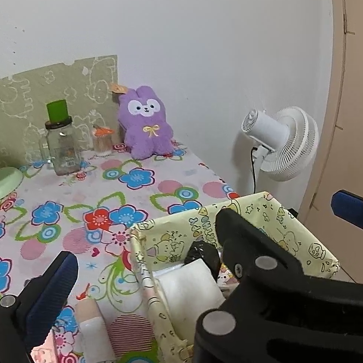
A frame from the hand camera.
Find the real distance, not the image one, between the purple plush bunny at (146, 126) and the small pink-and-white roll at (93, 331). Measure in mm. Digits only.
498
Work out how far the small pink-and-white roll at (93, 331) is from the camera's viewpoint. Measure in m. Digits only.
0.210
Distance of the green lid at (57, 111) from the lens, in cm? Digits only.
47.2
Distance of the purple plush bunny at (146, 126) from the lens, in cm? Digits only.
59.2
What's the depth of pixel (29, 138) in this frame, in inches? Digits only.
22.6
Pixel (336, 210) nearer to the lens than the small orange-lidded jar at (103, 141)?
yep
